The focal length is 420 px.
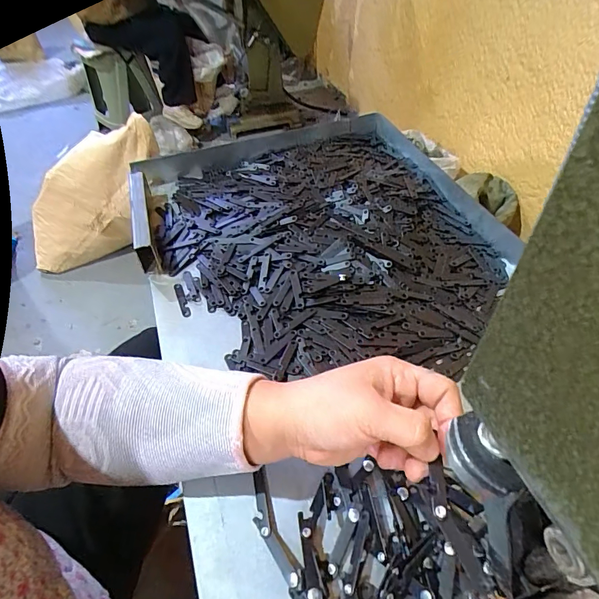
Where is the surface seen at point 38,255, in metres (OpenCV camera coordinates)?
(-1.022, -0.171, 1.627)

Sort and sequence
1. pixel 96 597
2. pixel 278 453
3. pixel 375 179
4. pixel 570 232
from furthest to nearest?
pixel 375 179 > pixel 96 597 > pixel 278 453 > pixel 570 232

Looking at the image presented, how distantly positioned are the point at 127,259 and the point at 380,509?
5.007 ft

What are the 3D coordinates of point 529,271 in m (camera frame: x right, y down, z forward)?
(0.041, -0.005, 0.075)

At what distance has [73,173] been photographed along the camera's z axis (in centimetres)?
154.9

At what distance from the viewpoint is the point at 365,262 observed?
1.536 ft

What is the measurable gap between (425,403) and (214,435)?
5.53 inches

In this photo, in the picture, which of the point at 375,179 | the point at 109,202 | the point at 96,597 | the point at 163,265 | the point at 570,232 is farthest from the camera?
the point at 109,202

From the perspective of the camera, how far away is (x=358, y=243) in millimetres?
482

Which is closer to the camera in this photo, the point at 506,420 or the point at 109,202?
the point at 506,420

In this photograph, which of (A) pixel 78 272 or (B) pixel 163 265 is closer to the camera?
(B) pixel 163 265

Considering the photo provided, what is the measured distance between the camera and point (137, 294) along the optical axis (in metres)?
1.589

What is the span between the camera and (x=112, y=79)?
226.6 centimetres

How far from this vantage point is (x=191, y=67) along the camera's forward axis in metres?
2.266

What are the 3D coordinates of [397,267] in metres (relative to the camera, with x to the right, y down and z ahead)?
(0.110, -0.036, 0.466)

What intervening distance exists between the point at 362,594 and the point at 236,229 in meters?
0.396

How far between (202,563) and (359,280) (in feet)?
0.950

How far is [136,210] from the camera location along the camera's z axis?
1.669ft

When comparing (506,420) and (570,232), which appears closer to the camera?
(570,232)

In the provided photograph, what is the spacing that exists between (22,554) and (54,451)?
6.9cm

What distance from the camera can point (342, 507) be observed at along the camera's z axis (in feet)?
1.003

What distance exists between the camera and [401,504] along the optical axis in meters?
0.301

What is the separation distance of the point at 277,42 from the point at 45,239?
1.602 m
